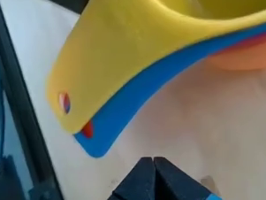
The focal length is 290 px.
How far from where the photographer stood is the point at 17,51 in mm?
222

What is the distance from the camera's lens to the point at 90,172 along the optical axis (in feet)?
0.590

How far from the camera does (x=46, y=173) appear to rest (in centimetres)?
19.5

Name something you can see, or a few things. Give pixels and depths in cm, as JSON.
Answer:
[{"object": "stacked handles", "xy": [83, 123], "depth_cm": 12.3}]

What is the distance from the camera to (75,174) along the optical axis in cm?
18.5

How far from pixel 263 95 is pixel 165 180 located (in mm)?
83

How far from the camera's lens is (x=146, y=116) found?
0.548 ft

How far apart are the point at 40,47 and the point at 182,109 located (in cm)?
11.7

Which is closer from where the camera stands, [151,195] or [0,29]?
[151,195]

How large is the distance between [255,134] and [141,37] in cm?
7.8

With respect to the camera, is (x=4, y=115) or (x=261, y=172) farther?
(x=4, y=115)

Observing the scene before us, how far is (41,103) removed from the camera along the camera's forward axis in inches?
8.11

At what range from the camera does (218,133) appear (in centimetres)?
14.7

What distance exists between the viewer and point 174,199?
0.239ft

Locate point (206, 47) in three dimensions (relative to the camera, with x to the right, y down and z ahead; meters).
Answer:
(0.024, -0.017, 0.094)

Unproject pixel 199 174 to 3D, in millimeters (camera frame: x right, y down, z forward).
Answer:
(35, 39, 149)

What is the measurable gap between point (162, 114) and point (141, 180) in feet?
0.272

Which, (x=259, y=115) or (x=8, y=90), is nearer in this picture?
(x=259, y=115)
